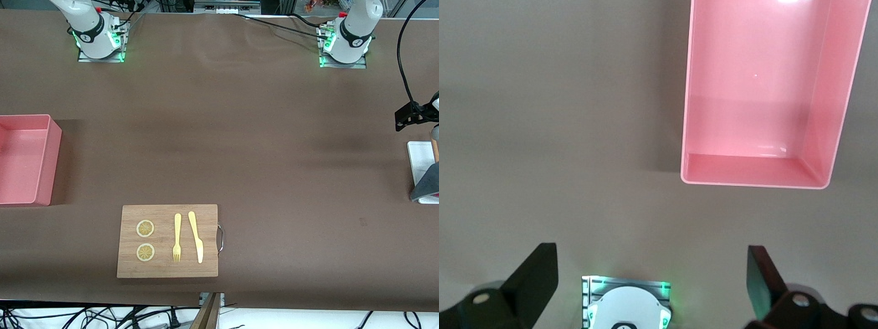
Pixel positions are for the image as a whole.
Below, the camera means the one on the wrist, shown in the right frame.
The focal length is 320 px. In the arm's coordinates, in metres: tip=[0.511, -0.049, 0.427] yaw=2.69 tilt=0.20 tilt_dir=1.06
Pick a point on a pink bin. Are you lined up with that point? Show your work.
Pink bin: pixel (840, 82)
Going straight down, the gripper lands at: (670, 93)
Offset right in the image ≈ 0.256 m
Offset up in the image ≈ 0.029 m
Image right, in the arm's axes = (cos(yaw), sin(yaw)) = (cos(2.69), sin(2.69)) = (-0.900, 0.436)
Image up, in the arm's axes = (-sin(yaw), cos(yaw)) = (-0.436, -0.900)
Move = offset right * image right + offset up * image up = 0.256 * (-0.900, 0.436) + 0.029 * (-0.436, -0.900) = (-0.243, 0.086) m
Goal = tip + move = (0.511, -0.049) + (-0.243, 0.086) = (0.268, 0.037) m
Distance to move = sqrt((-0.243)^2 + 0.086^2) = 0.258 m
Lined up (within 0.02 m)? 0.258 >= 0.02, so no
